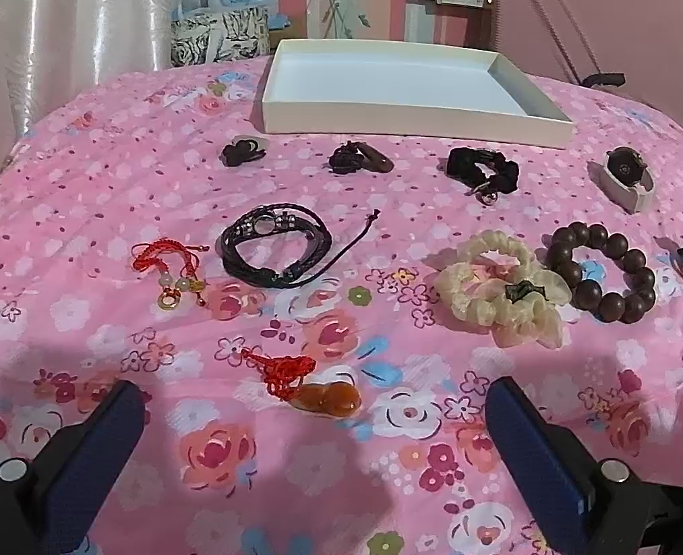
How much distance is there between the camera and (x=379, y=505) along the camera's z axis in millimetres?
159

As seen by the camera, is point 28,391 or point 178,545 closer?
point 178,545

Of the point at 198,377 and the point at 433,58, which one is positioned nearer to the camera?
the point at 198,377

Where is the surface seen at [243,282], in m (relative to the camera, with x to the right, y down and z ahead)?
(-0.059, 0.003, 0.247)

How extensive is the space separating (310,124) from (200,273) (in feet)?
0.654

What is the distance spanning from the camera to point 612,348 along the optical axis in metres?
0.217

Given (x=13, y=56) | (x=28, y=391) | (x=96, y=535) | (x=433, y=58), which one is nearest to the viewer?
(x=96, y=535)

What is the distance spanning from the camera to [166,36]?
578 mm

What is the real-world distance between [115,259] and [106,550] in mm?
187

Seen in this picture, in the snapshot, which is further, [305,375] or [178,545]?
[305,375]

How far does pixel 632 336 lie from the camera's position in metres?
0.223

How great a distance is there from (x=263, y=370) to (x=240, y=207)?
5.50 inches

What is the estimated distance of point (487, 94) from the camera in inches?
19.11

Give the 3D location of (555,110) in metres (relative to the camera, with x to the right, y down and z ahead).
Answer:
(0.248, -0.188, 0.407)

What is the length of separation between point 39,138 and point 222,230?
0.317 meters

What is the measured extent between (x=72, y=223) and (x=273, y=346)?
19.2 centimetres

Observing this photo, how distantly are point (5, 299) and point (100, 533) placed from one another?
0.588 ft

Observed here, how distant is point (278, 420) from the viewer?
186 millimetres

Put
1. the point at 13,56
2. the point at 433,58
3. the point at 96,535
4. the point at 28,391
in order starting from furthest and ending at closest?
1. the point at 433,58
2. the point at 13,56
3. the point at 28,391
4. the point at 96,535

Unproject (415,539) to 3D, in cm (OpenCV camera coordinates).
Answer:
(3.3, 11.0, 14.9)

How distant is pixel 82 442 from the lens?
0.236 ft

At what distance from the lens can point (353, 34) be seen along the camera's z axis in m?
1.067

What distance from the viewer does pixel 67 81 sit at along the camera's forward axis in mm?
472
